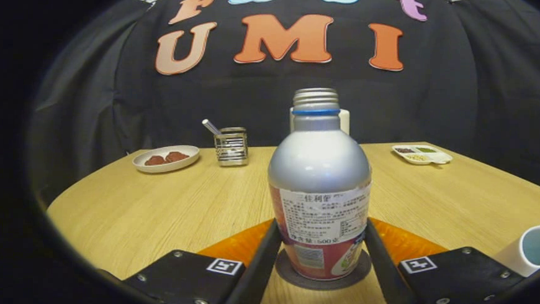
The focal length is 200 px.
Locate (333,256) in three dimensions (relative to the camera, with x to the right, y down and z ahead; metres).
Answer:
(0.036, 0.076, 0.108)

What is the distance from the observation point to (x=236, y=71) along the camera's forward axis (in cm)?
63.7

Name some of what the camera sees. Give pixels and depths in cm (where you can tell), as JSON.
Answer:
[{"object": "plate", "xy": [166, 159]}, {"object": "wire holder", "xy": [231, 146]}, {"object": "cup", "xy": [537, 247]}, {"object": "dark round coaster", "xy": [292, 275], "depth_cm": 13.8}, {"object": "orange mat", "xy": [410, 243], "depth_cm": 8.1}, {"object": "bottle", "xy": [321, 193], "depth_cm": 9.6}]

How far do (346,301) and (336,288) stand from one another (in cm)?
1.6

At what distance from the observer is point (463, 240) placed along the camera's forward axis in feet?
0.419

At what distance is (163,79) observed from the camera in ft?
2.202

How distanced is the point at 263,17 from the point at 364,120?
0.564 metres

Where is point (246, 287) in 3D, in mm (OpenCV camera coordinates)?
(-14, 65, 67)

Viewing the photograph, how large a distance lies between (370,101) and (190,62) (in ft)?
2.214

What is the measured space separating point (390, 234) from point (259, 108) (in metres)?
0.634

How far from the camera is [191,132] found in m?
0.738

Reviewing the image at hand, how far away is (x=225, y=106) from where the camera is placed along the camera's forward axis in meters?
0.688

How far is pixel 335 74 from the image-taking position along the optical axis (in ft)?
1.999

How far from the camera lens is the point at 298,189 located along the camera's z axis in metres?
0.100

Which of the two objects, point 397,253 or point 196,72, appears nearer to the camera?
point 397,253

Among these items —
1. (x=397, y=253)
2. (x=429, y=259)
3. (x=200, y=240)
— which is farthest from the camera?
(x=200, y=240)

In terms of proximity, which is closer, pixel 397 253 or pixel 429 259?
pixel 429 259

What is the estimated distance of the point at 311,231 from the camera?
0.345ft
